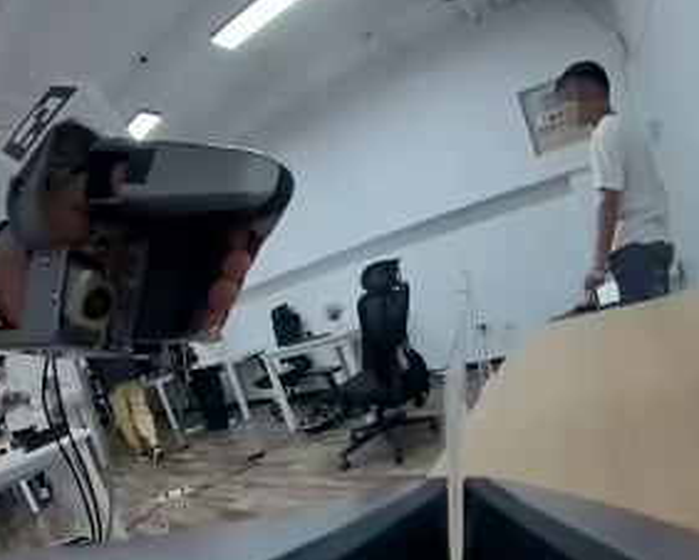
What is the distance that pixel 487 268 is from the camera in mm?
3070

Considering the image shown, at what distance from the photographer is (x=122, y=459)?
403.5cm

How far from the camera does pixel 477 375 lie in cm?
306.1

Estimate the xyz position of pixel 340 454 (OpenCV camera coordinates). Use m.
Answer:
(-0.098, 1.192, 2.463)

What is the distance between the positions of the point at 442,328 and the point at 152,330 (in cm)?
334.3

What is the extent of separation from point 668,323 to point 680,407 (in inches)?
15.04

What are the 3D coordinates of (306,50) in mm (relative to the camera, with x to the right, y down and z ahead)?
(-486, -2125, 3329)

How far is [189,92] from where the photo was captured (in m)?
3.622

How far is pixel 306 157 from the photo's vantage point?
154.03 inches

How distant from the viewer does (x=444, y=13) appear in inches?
108.48

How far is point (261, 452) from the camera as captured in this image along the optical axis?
3.034 meters

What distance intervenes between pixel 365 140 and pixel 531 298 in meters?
2.118

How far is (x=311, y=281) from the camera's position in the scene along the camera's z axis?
4.191 m

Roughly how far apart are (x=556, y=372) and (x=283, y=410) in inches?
126.56

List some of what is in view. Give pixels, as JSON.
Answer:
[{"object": "card", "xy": [457, 340]}]

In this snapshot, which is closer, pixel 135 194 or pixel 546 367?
pixel 135 194

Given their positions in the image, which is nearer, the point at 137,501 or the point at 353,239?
the point at 137,501
